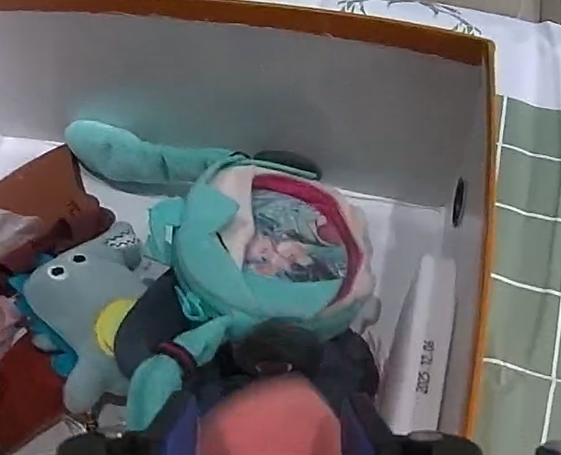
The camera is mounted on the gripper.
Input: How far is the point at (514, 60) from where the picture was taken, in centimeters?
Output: 39.8 cm
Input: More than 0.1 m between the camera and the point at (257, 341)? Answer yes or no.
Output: yes
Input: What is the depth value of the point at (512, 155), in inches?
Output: 13.5 in
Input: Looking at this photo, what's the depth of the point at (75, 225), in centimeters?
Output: 28.1 cm
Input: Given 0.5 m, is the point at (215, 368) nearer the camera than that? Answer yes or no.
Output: yes
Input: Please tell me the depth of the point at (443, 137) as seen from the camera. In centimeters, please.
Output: 26.5 cm
